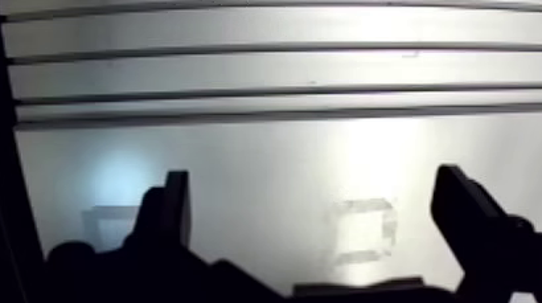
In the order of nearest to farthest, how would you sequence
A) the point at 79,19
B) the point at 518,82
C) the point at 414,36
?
the point at 79,19, the point at 414,36, the point at 518,82

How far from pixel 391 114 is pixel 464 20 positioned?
0.460 ft

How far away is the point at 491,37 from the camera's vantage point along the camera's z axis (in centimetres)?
55.4

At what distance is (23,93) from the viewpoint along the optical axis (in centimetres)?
53.3

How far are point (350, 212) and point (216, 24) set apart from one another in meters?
0.28

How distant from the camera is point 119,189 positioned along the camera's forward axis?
58.7 centimetres

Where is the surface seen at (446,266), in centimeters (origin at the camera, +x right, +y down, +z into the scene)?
(24.9, 16.3, 67.5)

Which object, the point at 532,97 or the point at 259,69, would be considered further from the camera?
the point at 532,97

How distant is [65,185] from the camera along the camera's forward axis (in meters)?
0.58

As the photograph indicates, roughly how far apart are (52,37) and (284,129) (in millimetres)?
280

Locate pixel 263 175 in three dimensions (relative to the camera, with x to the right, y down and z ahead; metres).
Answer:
(-0.009, 0.028, 0.594)

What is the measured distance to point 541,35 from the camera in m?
0.56

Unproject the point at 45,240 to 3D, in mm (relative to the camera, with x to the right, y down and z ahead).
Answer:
(-292, 120, 610)

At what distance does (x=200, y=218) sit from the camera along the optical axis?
2.080 feet

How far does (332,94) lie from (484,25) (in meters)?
0.20

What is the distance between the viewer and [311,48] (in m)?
0.55

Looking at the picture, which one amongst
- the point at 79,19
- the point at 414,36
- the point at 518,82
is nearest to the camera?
the point at 79,19

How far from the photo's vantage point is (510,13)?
54.3 centimetres

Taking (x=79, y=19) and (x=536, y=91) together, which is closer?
(x=79, y=19)

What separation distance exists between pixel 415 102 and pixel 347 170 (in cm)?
11.4

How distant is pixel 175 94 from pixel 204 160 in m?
0.08

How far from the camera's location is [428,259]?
67.5 cm
